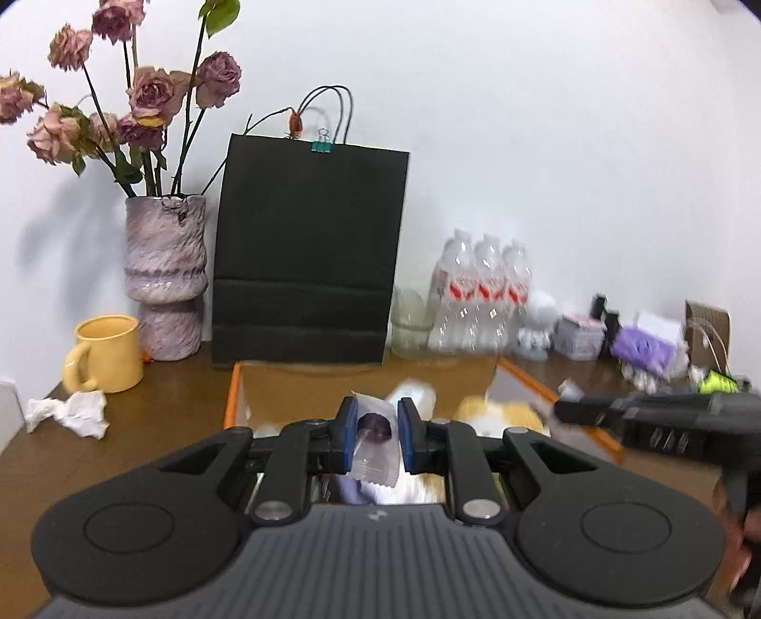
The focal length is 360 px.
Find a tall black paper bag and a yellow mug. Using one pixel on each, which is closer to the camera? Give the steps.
Tall black paper bag: pixel (305, 256), depth ≈ 46.9 cm
Yellow mug: pixel (104, 362), depth ≈ 33.6 cm
Depths: 33.6 < 46.9
Closer to the camera: yellow mug
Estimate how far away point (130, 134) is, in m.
0.279
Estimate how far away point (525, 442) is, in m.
0.085
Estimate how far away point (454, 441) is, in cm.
8.9
